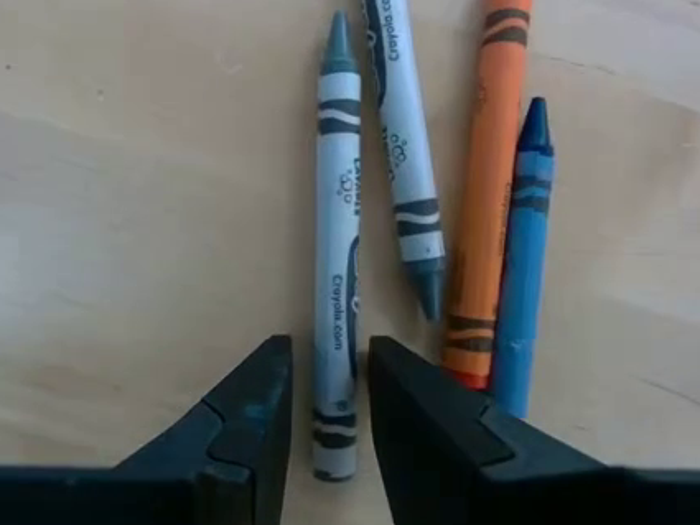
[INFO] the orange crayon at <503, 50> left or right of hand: right
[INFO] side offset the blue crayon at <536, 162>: right by 3.8 centimetres
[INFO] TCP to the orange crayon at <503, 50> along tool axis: 1.3 centimetres
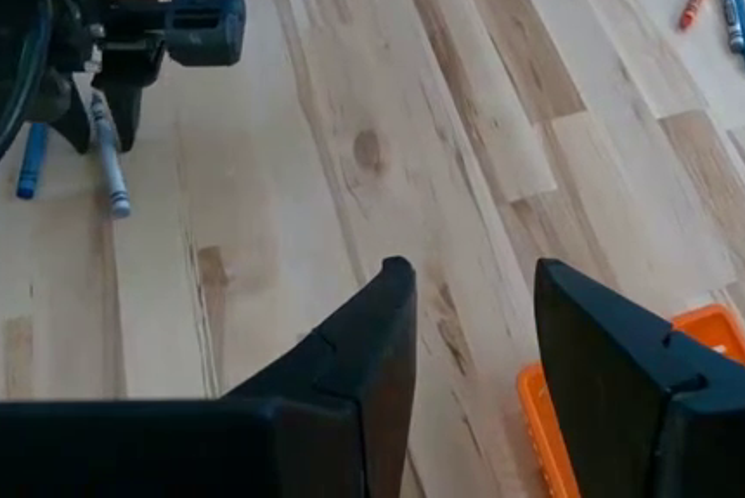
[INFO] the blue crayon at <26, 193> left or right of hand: left
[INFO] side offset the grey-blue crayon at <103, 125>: left by 21.6 centimetres
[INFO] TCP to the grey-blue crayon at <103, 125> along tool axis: 24.1 centimetres
